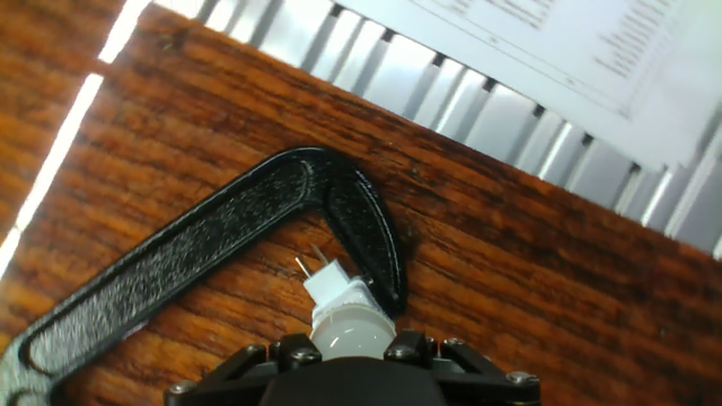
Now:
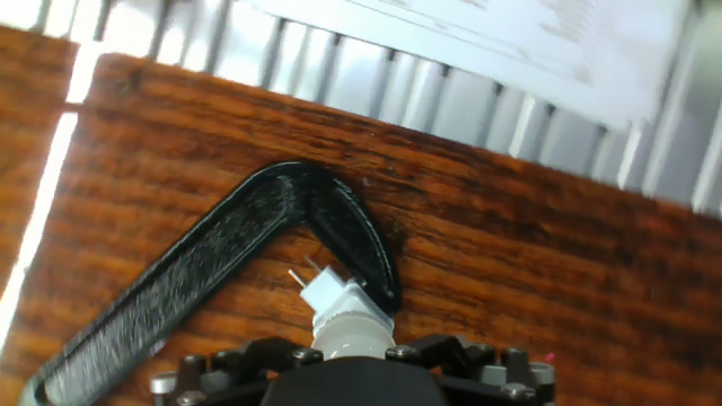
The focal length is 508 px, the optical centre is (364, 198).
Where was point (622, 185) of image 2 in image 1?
[645, 224]
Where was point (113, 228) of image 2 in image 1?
[126, 187]
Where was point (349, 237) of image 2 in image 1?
[364, 233]
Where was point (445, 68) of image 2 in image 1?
[489, 81]
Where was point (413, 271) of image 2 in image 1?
[421, 277]
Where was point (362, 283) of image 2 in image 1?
[369, 281]
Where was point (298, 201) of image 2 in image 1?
[316, 188]
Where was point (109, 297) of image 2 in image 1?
[110, 259]
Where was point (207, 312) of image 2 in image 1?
[205, 290]
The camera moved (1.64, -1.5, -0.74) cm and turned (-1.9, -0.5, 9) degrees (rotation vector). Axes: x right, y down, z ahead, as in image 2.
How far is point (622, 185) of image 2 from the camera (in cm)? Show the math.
In image 1: (645, 224)
Lens distortion: small
Corrected for the turn = (645, 224) rotated by (1.9, 0.5, -9) degrees = (650, 162)
Disparity in x = 650 - 622 = 28 px
Pixels from centre = 650 - 364 = 286 px
Depth = (focal length * move right - pixels from centre * move ahead) / disparity = (508 * 1.64 - 286 * (-0.74)) / 28 = (833.12 - (-211.64)) / 28 = 1044.76 / 28 = 37.3 cm
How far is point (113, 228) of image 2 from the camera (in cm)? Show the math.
In image 1: (126, 187)
Lens distortion: small
Corrected for the turn = (126, 187) rotated by (1.9, 0.5, -9) degrees = (131, 207)
Disparity in y = 207 - 228 = -21 px
Pixels from centre = 207 - 198 = 9 px
Depth = (focal length * move down - pixels from centre * move ahead) / disparity = (508 * (-1.5) - 9 * (-0.74)) / (-21) = (-762 - (-6.66)) / (-21) = -755.34 / (-21) = 36.0 cm
